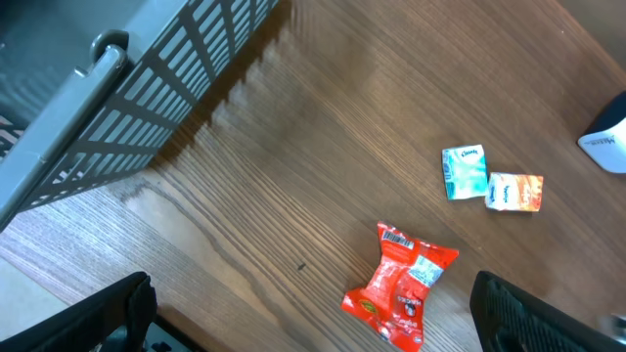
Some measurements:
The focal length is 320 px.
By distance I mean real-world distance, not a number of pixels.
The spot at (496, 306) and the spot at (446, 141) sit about 419 mm from each other.
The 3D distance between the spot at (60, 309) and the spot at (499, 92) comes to 680 mm.
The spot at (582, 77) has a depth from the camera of 489 mm.
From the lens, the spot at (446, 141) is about 464 mm away.
